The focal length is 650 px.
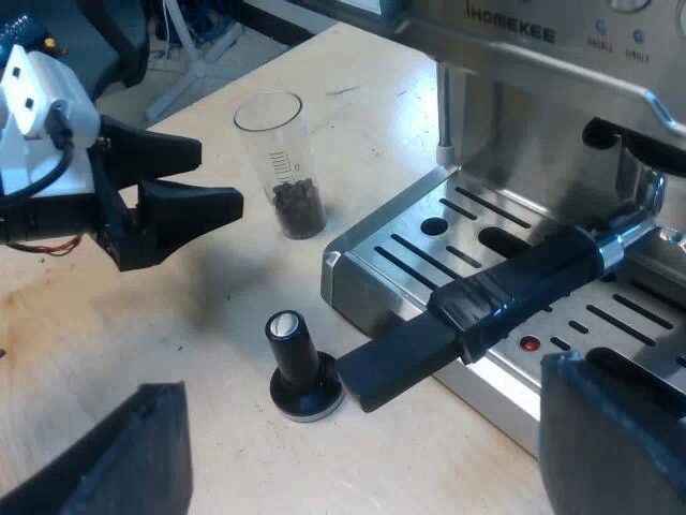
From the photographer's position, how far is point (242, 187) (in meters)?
0.616

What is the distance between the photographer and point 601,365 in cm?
35.1

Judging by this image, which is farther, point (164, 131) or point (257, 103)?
point (164, 131)

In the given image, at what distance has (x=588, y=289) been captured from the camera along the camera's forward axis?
0.388 m

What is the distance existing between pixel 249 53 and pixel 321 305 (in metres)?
2.193

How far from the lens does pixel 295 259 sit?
53.5 cm

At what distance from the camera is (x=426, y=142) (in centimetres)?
61.4

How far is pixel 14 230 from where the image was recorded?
38.8cm

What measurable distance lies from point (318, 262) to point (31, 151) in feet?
0.733

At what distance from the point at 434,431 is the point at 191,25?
2515 mm

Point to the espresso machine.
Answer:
(515, 97)

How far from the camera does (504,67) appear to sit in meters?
0.240

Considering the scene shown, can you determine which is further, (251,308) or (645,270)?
(251,308)

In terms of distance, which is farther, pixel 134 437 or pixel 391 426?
pixel 391 426

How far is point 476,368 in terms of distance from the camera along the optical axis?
1.210ft

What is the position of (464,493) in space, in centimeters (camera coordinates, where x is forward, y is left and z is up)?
(37.3, -6.3, -12.6)

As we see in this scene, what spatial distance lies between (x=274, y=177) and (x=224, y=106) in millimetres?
262

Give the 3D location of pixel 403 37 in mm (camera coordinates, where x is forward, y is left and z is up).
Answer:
(276, -21, 98)
